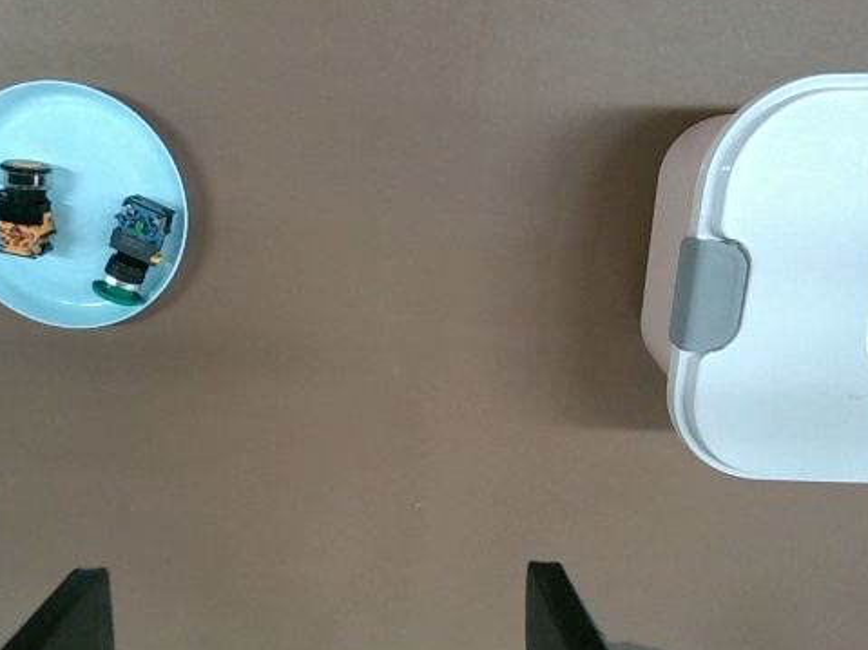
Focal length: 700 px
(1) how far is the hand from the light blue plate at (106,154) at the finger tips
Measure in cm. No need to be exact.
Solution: 44 centimeters
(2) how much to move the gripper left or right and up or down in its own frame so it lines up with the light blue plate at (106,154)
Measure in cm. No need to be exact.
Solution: left 19 centimeters, then up 15 centimeters
